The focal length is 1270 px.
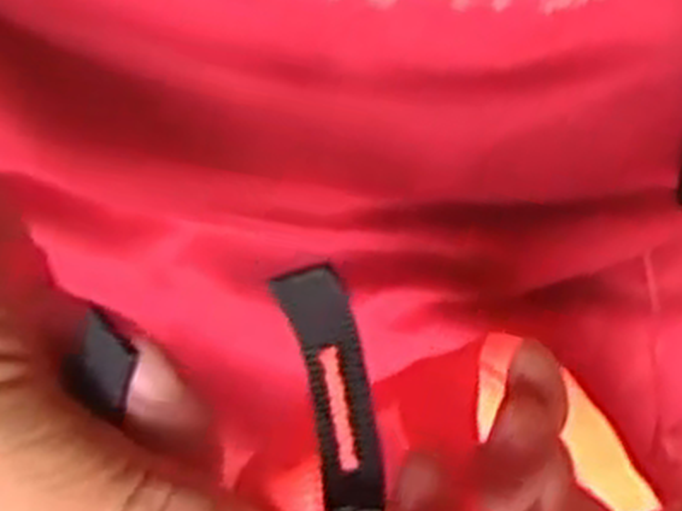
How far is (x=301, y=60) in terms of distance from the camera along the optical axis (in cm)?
26.4

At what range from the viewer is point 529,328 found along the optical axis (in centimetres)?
32.5

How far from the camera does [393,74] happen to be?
0.265 meters

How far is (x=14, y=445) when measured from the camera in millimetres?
208

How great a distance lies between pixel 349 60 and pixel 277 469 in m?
0.086

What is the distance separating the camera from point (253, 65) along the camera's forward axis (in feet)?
0.878

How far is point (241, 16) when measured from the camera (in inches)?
10.10

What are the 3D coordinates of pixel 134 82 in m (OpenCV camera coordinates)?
(-0.044, -0.038, 0.282)

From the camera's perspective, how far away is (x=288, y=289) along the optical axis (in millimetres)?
216

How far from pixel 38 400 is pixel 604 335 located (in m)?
0.163

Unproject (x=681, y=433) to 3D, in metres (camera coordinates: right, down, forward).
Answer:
(0.092, 0.048, 0.336)

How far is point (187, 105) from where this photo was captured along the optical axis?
0.932 ft

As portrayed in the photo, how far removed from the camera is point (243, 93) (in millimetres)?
276

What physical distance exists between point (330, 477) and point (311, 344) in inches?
0.91

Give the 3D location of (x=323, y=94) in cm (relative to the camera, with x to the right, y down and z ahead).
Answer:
(-0.3, -3.4, 27.1)
